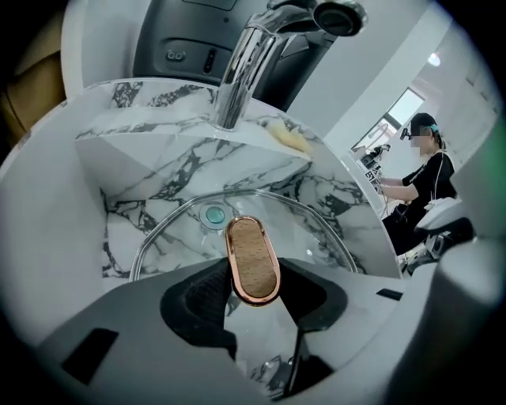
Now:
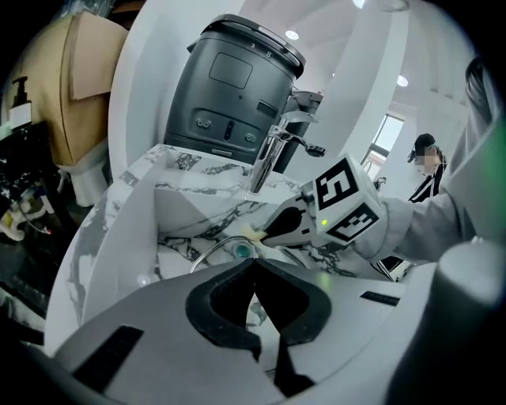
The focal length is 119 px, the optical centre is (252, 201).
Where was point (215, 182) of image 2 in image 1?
[162, 115]
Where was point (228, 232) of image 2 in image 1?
[193, 190]
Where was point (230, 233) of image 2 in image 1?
[196, 191]
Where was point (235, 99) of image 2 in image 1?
[218, 22]
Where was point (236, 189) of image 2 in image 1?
[193, 122]
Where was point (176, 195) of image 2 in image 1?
[101, 143]
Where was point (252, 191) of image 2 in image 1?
[221, 124]
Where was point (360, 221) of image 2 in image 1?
moved
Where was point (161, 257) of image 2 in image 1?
[110, 229]
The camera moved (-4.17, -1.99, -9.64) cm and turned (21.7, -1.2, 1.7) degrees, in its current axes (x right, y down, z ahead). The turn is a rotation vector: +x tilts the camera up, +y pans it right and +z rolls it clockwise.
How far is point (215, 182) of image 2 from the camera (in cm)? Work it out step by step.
Match in image 1: (162, 115)
Lens distortion: too large to triangulate
Depth by eye ~ 25.2 cm
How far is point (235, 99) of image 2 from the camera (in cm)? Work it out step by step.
Match in image 1: (218, 22)
Lens distortion: too large to triangulate
Depth by eye ~ 42.5 cm
